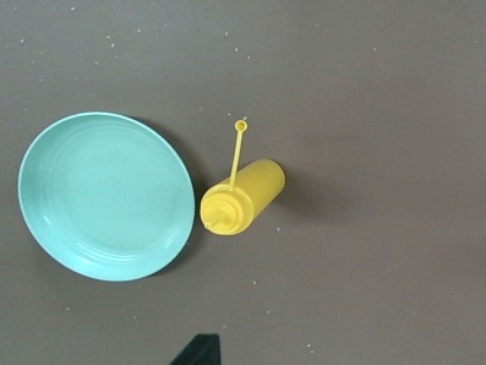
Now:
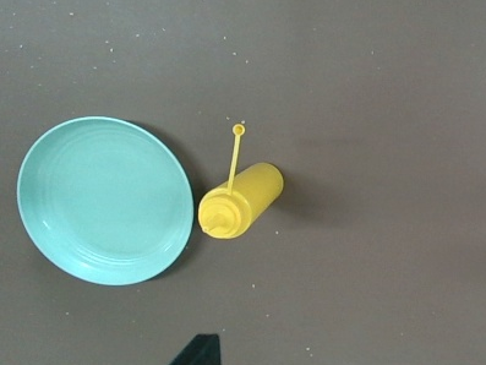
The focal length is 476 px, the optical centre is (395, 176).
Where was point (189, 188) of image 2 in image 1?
[190, 184]
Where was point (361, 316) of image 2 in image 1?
[362, 313]
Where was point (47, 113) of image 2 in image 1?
[48, 108]
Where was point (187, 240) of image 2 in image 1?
[189, 236]
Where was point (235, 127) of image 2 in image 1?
[237, 124]
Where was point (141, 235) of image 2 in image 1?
[142, 231]
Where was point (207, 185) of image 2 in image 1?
[209, 181]
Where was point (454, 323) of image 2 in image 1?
[455, 321]
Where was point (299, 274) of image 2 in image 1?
[300, 271]
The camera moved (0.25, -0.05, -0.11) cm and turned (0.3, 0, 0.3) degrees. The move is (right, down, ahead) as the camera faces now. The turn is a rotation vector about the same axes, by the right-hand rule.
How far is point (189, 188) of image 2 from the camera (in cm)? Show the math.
Same point in image 1: (190, 184)
Lens distortion: small
Without the rotation = (190, 184) rotated by (-0.3, 0, -0.3) degrees = (190, 188)
Shift in x = 190 - 189 = 1 px, too small to triangulate
Depth by eye ≈ 54.0 cm
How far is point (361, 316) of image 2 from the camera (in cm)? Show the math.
Same point in image 1: (362, 313)
Lens distortion: small
Without the rotation = (362, 313) rotated by (-0.3, 0, -0.3) degrees = (363, 316)
Shift in x = 363 - 361 = 2 px, too small to triangulate
Depth by eye ≈ 59.5 cm
